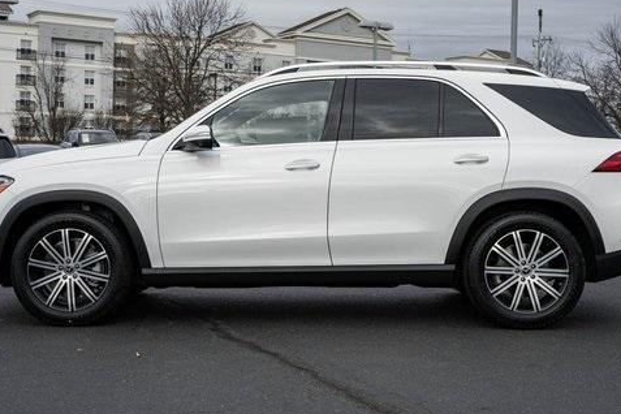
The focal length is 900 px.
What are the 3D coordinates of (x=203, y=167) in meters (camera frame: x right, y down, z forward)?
(-0.74, -0.28, 6.26)

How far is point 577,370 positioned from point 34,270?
12.2 ft

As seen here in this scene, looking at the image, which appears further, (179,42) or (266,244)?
(179,42)

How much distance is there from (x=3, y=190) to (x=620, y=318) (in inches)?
185

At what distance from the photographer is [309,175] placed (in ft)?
20.3

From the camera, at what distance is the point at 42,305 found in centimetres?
635

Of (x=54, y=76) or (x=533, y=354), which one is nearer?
(x=533, y=354)

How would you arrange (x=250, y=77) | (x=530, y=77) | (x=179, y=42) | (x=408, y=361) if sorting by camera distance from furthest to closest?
(x=250, y=77)
(x=179, y=42)
(x=530, y=77)
(x=408, y=361)

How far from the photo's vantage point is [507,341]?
19.9 feet

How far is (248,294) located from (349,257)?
1924mm

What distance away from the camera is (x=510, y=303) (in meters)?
6.36

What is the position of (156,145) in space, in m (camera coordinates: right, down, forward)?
(-1.09, -0.44, 6.35)

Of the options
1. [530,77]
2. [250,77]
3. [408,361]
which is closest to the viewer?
[408,361]

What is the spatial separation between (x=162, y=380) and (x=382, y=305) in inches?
109

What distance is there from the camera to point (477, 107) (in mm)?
6455

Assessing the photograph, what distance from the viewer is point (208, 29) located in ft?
163

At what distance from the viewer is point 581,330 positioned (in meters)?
6.50

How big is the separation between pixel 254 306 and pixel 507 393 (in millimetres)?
2920

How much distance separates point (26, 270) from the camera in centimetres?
635

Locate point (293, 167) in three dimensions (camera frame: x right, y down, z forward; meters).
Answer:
(-0.12, -0.27, 6.18)

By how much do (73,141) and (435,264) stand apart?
1035 inches

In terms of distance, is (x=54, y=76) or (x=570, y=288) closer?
(x=570, y=288)

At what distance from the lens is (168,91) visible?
48395 millimetres
